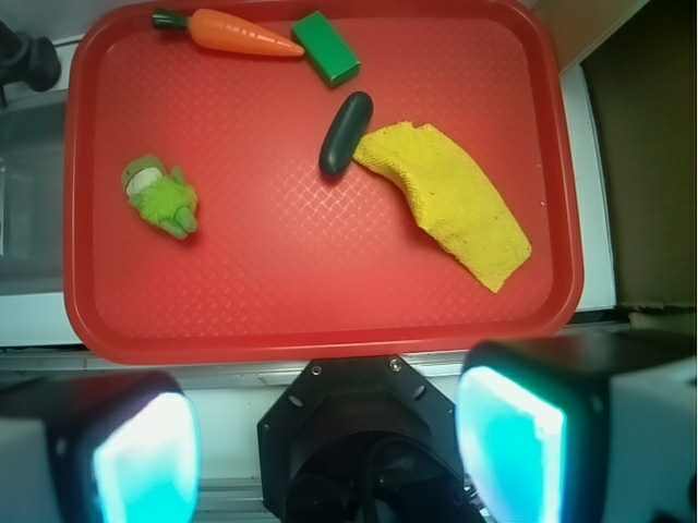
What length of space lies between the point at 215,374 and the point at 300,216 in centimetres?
13.9

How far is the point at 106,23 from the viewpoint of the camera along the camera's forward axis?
0.280 m

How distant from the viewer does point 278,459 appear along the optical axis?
0.830 ft

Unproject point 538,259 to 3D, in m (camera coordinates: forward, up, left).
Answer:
(0.286, 0.006, -0.168)

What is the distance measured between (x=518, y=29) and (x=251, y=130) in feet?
0.810

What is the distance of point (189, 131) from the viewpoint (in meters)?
0.285

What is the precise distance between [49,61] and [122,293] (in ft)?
0.692

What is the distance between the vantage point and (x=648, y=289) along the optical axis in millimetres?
261

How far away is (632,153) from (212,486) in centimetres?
42.4

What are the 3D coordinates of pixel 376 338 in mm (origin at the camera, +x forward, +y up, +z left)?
(269, -54, -34)

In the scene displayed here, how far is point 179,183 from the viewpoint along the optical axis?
0.855ft

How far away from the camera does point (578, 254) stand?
0.902 ft

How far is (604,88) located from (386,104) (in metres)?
0.190

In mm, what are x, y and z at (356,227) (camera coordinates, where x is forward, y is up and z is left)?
(283, 31, -19)

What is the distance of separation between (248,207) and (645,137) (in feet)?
1.021

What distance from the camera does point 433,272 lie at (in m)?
0.282

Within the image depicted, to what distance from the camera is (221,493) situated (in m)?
0.269

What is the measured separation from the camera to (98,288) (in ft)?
0.904
